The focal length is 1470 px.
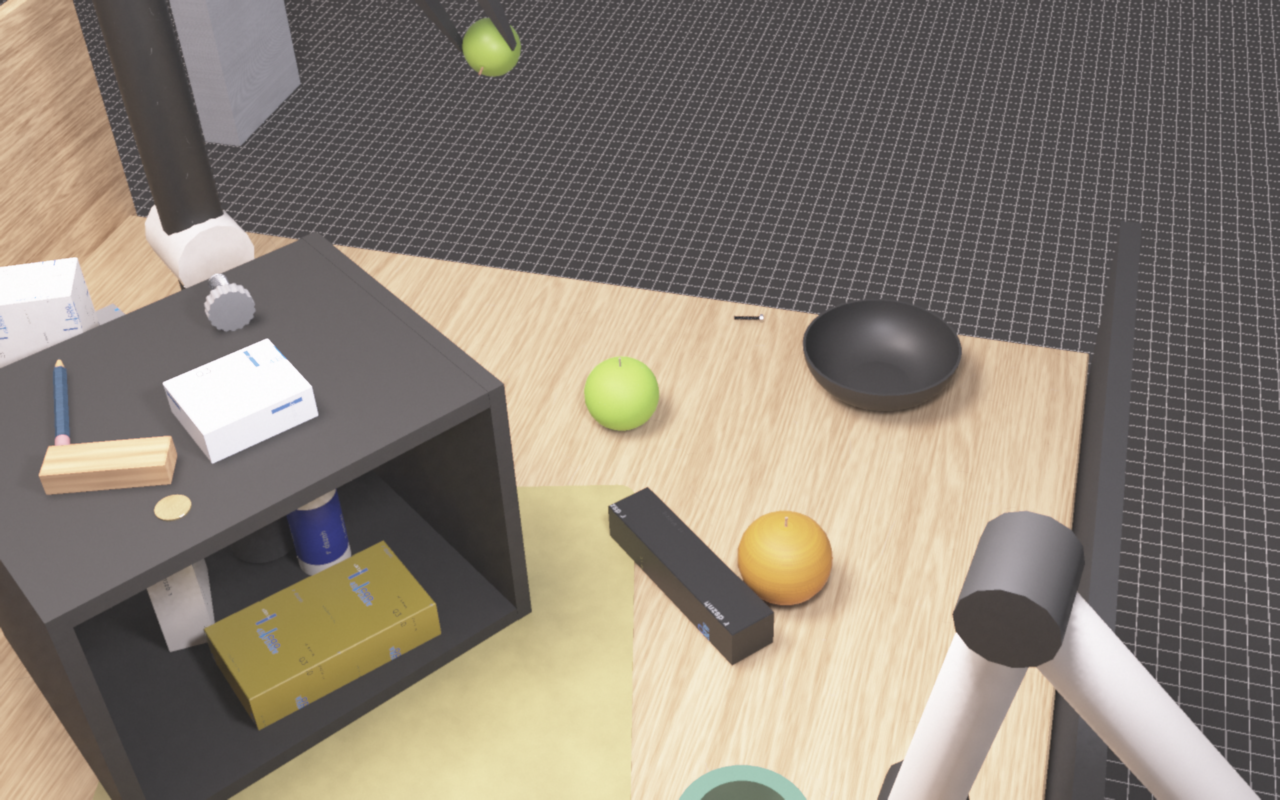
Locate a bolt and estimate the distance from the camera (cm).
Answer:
(228, 304), 118.8 cm

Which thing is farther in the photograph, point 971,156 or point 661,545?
point 971,156

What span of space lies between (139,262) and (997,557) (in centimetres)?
128.0

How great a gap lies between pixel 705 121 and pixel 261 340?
2.52m

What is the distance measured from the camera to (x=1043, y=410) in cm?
149.6

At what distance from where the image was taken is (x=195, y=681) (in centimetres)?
124.1

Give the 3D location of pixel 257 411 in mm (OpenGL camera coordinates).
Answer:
(-281, -8, -1080)

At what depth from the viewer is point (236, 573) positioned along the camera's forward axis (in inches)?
52.58

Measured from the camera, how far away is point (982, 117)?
3.55 m

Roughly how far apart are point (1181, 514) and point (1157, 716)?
1.80 m

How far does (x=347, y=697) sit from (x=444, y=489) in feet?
0.65

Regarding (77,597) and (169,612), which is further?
(169,612)

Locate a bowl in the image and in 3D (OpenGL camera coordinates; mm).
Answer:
[881, 353], at (258, 50, -1568)

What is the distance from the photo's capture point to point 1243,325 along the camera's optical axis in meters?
2.89

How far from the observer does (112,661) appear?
1.26 m

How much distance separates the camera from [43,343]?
48.00 inches

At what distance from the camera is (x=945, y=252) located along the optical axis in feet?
10.24

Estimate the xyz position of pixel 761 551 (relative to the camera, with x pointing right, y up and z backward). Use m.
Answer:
(0.105, -0.130, -1.265)
